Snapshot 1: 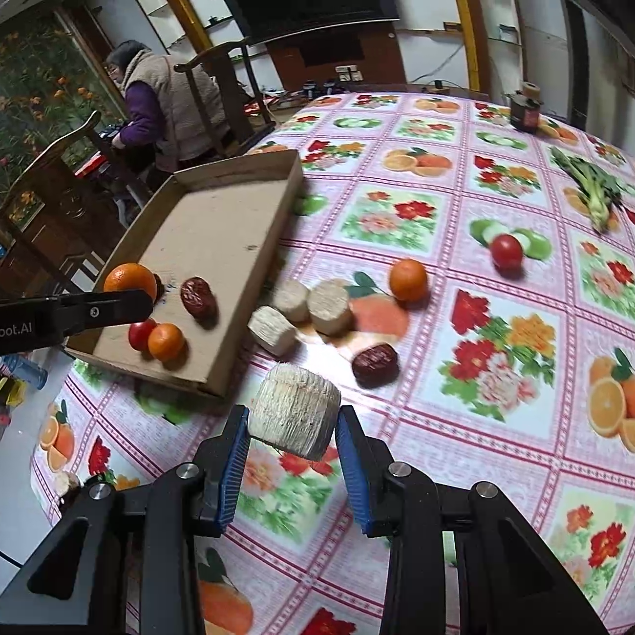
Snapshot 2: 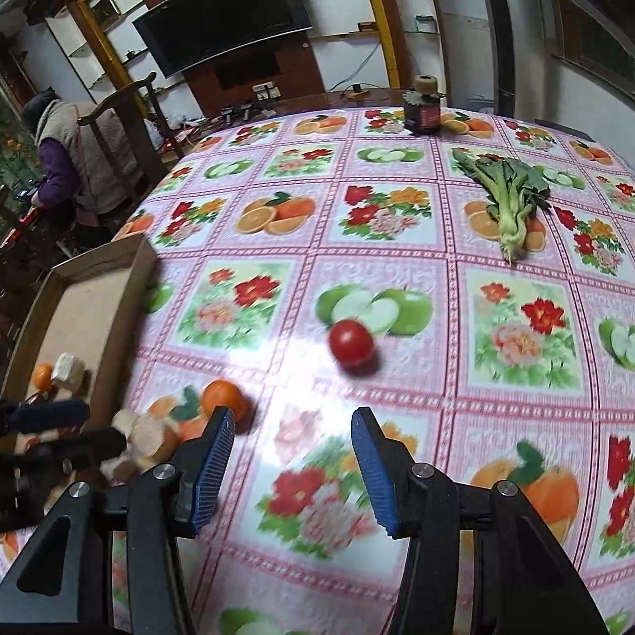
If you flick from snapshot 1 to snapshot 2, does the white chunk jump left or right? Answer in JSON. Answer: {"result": "left"}
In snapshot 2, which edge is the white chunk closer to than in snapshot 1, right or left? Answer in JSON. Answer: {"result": "left"}
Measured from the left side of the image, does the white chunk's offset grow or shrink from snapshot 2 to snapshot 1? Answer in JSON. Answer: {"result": "grow"}
